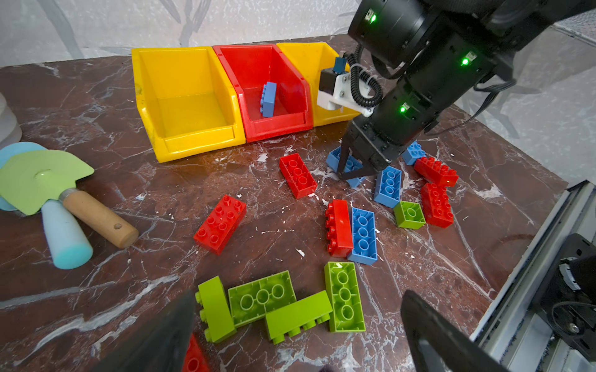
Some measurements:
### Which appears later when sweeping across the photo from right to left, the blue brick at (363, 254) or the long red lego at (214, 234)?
The long red lego.

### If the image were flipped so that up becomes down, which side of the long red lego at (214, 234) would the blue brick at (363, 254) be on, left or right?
Right.

